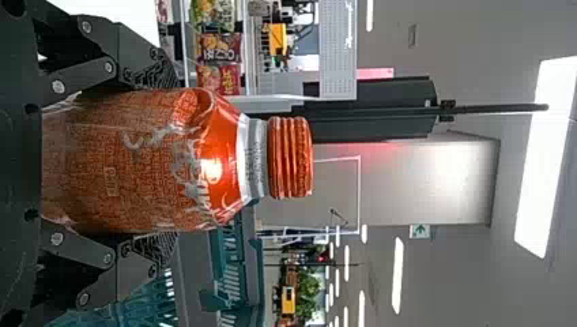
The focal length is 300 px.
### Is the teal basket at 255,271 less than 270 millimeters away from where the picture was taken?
No

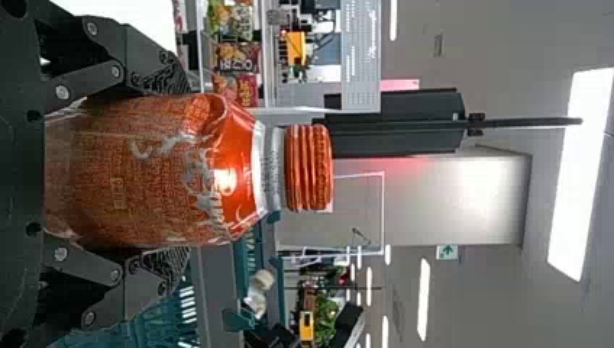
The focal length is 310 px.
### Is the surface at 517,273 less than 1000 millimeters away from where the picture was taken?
No

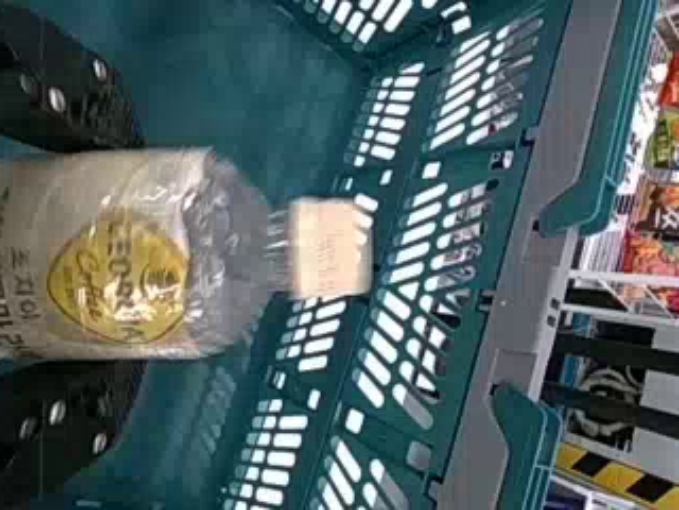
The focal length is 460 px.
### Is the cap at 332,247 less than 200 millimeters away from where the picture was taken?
Yes

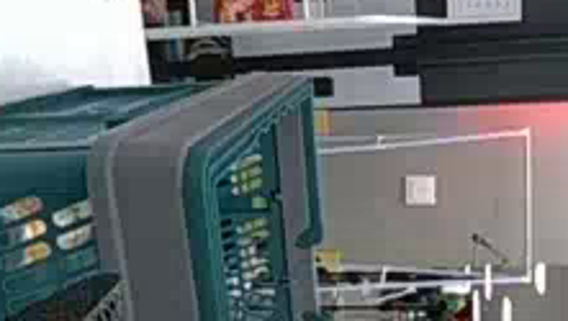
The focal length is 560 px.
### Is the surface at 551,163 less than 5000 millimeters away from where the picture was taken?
Yes

